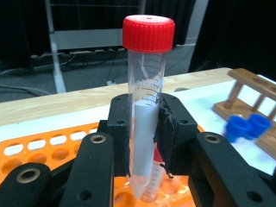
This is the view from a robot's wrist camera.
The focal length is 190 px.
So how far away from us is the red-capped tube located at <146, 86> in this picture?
about 77mm

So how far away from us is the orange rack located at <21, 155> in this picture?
about 181mm

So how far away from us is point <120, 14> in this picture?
about 1865mm

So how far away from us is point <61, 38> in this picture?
about 1478mm

